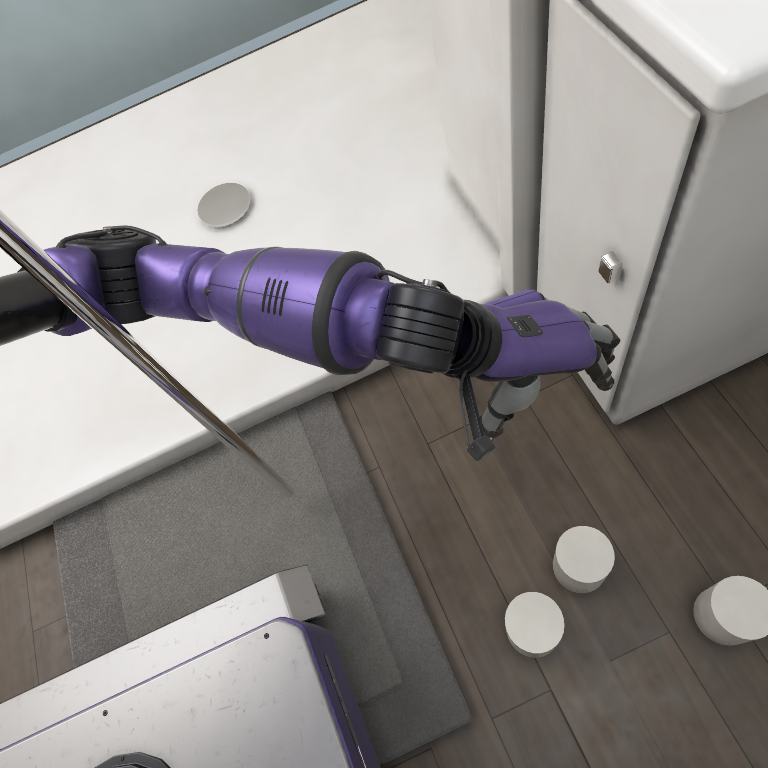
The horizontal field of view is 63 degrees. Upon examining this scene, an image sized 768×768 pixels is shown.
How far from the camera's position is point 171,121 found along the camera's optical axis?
76.14 inches

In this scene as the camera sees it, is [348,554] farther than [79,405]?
No

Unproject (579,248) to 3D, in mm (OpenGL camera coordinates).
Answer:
(327, 227, -1048)

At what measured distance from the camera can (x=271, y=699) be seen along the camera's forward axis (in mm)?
944

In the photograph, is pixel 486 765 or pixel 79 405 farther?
pixel 79 405

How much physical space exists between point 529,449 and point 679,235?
0.65 m

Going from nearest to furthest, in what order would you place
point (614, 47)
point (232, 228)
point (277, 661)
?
point (614, 47) → point (277, 661) → point (232, 228)

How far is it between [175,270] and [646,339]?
2.382 ft

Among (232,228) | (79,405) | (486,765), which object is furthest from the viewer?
(232,228)

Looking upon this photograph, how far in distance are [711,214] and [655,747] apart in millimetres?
882

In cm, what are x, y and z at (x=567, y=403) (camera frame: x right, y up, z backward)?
(40.3, -4.3, -137.4)

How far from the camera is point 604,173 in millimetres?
859

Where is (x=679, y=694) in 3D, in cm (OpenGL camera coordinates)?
(51.7, -54.3, -109.5)

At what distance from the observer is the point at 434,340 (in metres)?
0.64

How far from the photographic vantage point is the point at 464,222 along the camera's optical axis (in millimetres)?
1539

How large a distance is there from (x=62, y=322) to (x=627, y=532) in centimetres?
105.4

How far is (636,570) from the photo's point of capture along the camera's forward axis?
1197 millimetres

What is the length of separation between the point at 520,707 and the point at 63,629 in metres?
0.97

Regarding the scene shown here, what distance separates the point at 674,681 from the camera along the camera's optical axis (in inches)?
43.49

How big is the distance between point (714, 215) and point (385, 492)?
841mm

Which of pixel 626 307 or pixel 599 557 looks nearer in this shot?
pixel 626 307

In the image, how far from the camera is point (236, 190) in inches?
67.58

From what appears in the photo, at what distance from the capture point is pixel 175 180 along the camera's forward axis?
180.9cm
